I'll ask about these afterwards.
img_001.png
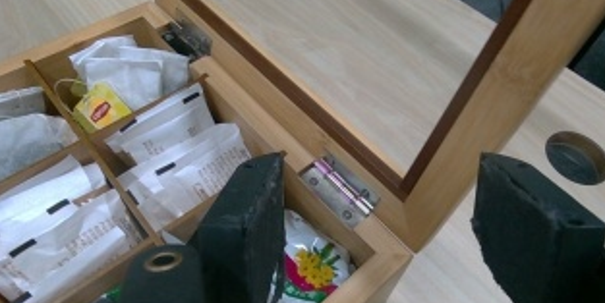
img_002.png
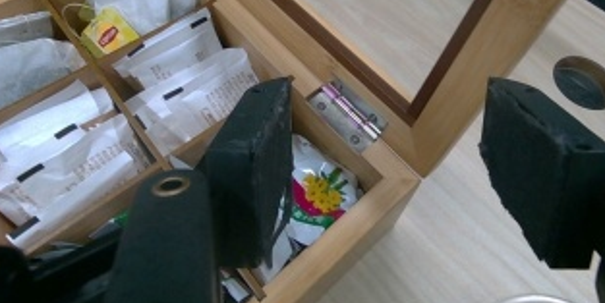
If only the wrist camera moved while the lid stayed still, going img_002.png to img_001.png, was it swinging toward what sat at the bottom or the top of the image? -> the top
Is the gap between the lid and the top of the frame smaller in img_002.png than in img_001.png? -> yes
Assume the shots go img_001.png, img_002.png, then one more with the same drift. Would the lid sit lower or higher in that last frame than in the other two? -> higher
